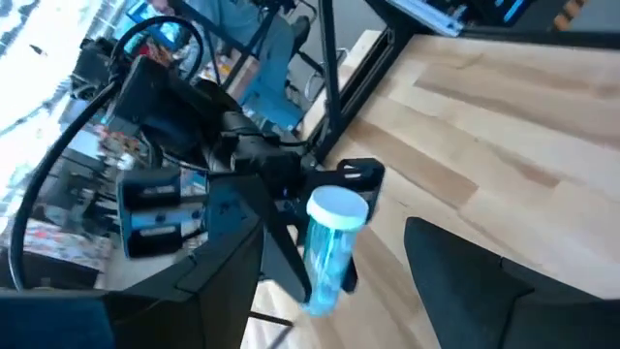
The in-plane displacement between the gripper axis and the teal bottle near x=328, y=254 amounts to 0 centimetres to the left and 3 centimetres down.
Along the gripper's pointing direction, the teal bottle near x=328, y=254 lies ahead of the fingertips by 3 centimetres.
